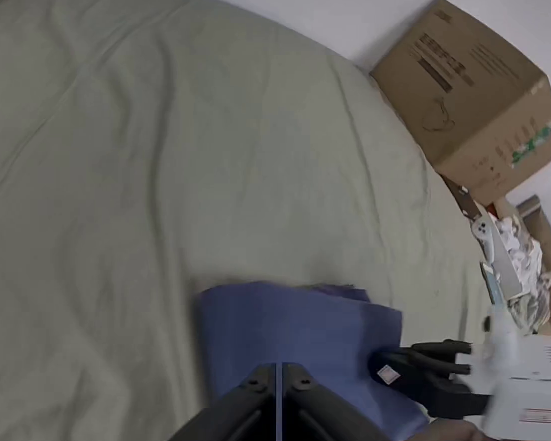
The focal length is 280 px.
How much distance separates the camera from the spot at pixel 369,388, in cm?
25.1 centimetres
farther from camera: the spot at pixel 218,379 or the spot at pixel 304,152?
the spot at pixel 304,152
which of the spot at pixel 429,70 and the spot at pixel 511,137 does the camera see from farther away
the spot at pixel 429,70
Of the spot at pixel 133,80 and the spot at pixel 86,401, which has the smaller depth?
the spot at pixel 86,401
